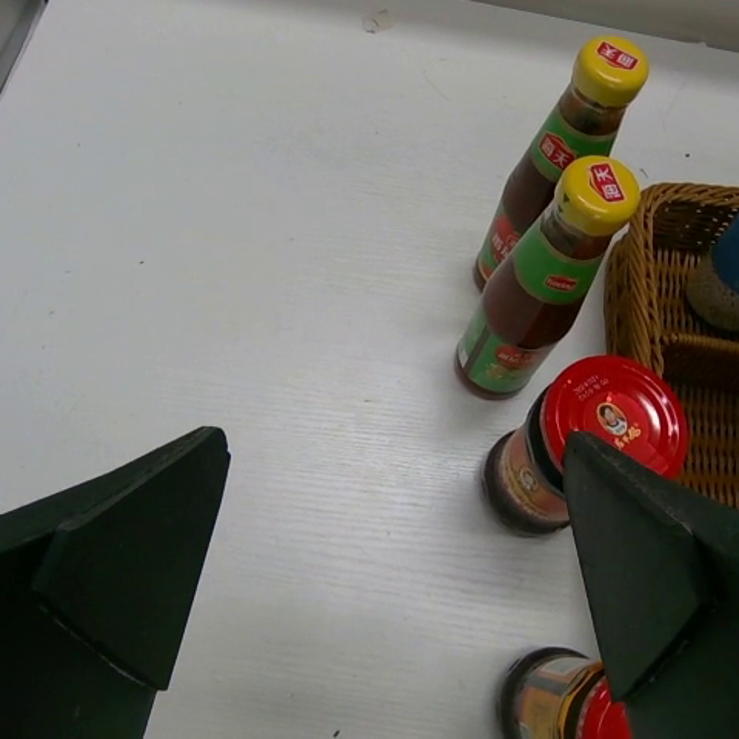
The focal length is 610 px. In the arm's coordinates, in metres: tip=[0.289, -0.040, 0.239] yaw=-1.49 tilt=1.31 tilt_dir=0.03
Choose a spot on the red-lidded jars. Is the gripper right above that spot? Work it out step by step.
Red-lidded jars: pixel (625, 399)
Where the gripper would land: (345, 561)
Error right in the image ≈ 0.115 m
Error up in the image ≈ 0.054 m
Image right, in the arm's axes = (cos(yaw), sin(yaw)) = (cos(-1.49), sin(-1.49)) = (0.081, -0.997)
Image up, in the arm's axes = (-sin(yaw), cos(yaw)) = (0.997, 0.081)
Move = error right × image right + error up × image up = 0.115 × (0.081, -0.997) + 0.054 × (0.997, 0.081) = (0.063, -0.110) m
Goal = tip + move = (0.289, -0.040) + (0.063, -0.110) = (0.352, -0.150) m
Distance to move = √(0.063² + (-0.110)²) = 0.127 m
Lined up (within 0.02 m)? 0.127 ≥ 0.02, so no
